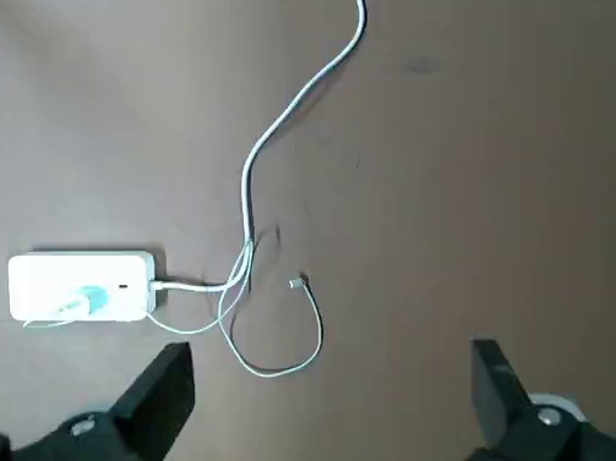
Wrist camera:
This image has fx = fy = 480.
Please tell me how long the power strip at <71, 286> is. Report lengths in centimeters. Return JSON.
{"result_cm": 18.8}
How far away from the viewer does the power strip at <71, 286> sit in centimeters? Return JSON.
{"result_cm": 61.6}
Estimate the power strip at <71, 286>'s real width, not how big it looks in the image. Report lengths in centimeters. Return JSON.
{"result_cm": 9.1}
